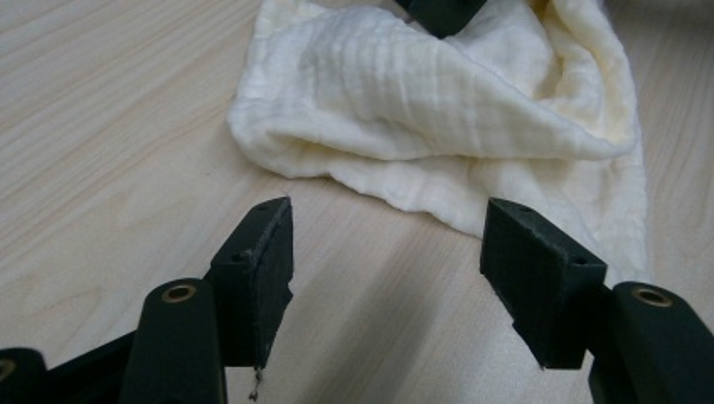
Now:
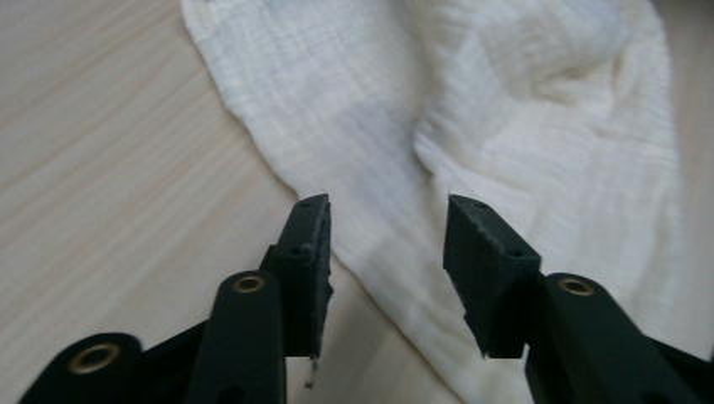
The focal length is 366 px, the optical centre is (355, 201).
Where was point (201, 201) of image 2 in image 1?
[186, 52]
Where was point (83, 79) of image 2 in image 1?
out of view
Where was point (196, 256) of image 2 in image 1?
[180, 91]
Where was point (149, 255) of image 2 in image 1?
[137, 88]
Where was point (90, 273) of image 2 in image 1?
[84, 98]
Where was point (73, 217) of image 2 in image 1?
[69, 57]
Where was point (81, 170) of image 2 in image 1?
[77, 22]
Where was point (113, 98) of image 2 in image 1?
out of view
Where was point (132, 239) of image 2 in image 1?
[123, 76]
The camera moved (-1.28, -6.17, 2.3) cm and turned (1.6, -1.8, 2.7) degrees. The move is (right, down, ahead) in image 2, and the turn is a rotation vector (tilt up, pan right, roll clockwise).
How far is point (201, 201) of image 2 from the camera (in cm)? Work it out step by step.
Same point in image 1: (186, 52)
Lens distortion: small
Corrected for the turn = (186, 52) rotated by (-1.6, 1.8, -2.7) degrees = (195, 73)
Disparity in y = 73 - 201 = -128 px
Pixels from centre = 73 - 201 = -128 px
Depth = (focal length × move down - pixels from centre × move ahead) / disparity = (366 × (-6.17) - (-128) × 2.3) / (-128) = (-2258.22 - (-294.4)) / (-128) = -1963.82 / (-128) = 15.3 cm
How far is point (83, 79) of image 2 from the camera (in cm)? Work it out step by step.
Same point in image 1: out of view, so can't triangulate
Estimated depth ≈ 18.5 cm
